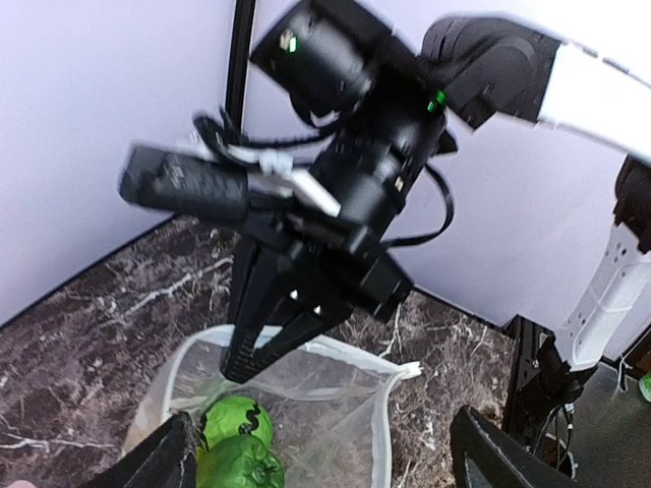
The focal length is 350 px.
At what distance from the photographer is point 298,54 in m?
0.164

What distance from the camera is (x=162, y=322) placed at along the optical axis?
0.480m

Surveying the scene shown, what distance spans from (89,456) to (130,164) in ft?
1.262

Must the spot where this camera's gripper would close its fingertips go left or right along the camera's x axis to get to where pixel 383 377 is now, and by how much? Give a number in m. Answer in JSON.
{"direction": "right", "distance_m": 0.041}

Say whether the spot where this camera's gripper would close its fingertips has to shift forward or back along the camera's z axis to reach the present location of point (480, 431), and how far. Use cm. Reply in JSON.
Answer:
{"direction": "back", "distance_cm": 1.9}

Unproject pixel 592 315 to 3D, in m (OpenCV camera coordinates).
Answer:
(0.314, 0.080, 0.305)

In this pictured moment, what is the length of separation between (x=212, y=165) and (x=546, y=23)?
0.557m

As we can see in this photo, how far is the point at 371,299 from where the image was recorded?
6.74 inches

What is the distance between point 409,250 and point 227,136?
0.599m

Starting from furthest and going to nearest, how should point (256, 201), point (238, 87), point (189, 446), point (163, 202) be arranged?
1. point (238, 87)
2. point (256, 201)
3. point (163, 202)
4. point (189, 446)

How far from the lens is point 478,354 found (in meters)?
0.533

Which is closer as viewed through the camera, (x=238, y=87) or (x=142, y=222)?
(x=142, y=222)

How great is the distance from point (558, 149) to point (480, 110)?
43.6 centimetres

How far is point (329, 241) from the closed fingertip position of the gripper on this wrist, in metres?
0.087

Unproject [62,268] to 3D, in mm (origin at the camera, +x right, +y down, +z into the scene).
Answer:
(-445, 41, 499)

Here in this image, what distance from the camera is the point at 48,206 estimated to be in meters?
0.436

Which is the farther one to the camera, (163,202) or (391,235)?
(391,235)

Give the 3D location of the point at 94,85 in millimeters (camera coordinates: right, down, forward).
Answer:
(-343, -246, 423)

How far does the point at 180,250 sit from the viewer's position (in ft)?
2.015

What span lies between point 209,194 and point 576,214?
23.91 inches

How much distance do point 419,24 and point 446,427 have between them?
62.2 cm

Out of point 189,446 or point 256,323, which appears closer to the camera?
point 189,446

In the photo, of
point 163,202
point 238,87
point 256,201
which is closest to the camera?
point 163,202

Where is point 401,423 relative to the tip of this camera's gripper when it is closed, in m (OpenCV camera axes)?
(0.111, 0.184, 0.324)

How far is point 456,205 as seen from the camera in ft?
1.965

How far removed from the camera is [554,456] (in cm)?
37.2

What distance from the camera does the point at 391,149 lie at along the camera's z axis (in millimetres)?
186
